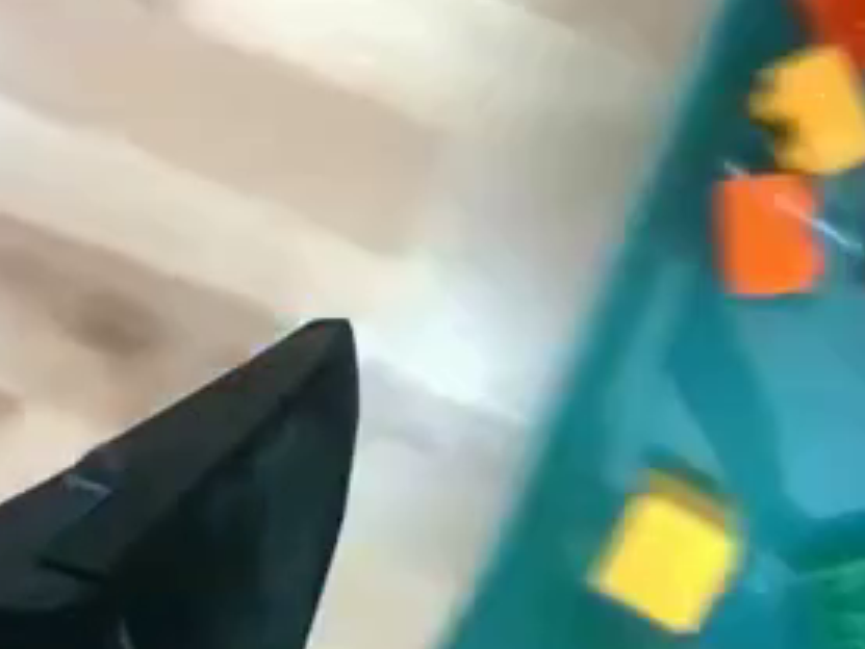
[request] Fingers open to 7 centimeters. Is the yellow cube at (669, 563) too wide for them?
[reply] no
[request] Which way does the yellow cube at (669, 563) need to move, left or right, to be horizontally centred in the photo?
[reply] left
